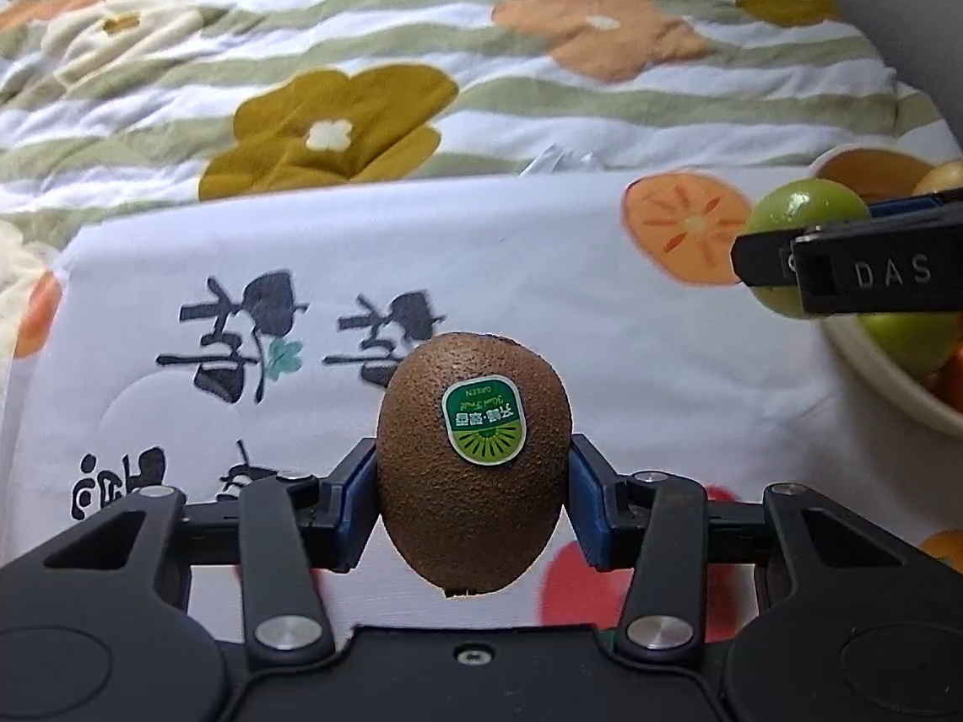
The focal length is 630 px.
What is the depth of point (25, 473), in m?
0.219
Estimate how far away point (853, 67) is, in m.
0.736
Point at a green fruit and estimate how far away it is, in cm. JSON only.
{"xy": [811, 202], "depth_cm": 20.1}
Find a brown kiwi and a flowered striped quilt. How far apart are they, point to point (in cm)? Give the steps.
Brown kiwi: pixel (468, 503), depth ≈ 12.3 cm
Flowered striped quilt: pixel (393, 41), depth ≈ 73.8 cm
Offset across the image ≈ 38.9 cm
Depth offset = 73.8 - 12.3 = 61.5 cm
Straight-line distance = √(offset across the image² + depth offset²) = √(38.9² + 61.5²) = 72.8 cm
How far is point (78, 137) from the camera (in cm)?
66.6
